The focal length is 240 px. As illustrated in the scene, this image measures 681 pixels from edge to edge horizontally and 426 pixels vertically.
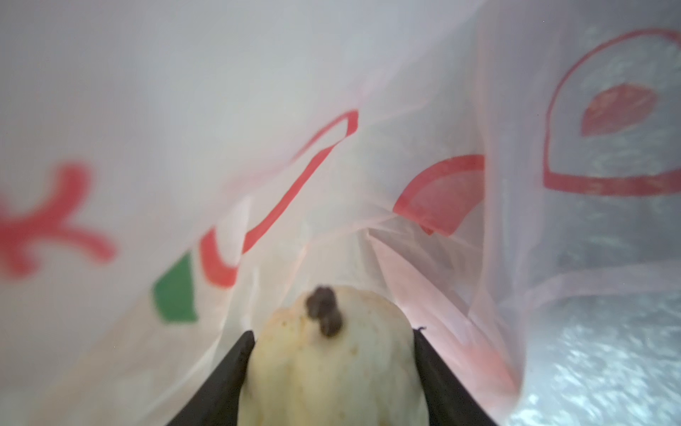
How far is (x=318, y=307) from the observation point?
0.08 metres

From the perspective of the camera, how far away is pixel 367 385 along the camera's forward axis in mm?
68

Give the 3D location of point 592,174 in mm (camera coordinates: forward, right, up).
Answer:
(85, 92, 10)

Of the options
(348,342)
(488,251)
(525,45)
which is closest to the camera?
(348,342)

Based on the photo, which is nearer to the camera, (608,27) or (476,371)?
(608,27)

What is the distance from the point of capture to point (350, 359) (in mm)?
70

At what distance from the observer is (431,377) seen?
74mm

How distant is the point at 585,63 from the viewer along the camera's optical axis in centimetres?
8.2

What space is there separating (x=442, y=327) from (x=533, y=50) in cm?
12.9

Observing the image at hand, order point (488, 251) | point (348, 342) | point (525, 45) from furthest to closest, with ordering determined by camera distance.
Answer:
point (488, 251) > point (525, 45) > point (348, 342)

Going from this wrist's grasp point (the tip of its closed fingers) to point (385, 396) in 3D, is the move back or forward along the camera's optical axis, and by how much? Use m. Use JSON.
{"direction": "back", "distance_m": 0.026}

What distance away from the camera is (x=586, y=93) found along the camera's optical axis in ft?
0.27

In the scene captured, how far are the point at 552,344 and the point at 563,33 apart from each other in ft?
0.38

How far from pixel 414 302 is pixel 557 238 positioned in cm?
7.8

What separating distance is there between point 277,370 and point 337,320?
2.2 cm

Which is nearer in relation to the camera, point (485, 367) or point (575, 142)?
point (575, 142)

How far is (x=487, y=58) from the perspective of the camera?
100 millimetres

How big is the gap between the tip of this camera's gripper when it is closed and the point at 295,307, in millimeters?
24

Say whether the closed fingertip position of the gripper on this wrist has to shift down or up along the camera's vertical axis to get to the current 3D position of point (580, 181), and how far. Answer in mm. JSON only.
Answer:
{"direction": "up", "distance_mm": 59}

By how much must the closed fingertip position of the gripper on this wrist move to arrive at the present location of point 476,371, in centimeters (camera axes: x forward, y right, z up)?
(3.3, 7.7, -3.2)

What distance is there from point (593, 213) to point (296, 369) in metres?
0.12

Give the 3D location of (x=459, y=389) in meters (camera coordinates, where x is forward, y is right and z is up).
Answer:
(0.065, 0.034, -0.046)

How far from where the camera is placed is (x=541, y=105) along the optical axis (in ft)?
0.30

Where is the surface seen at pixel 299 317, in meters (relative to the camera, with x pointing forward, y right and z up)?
(0.078, -0.011, -0.034)

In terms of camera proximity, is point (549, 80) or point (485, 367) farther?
point (485, 367)

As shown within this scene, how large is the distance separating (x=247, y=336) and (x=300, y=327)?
0.03 meters

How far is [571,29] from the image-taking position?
0.08 metres
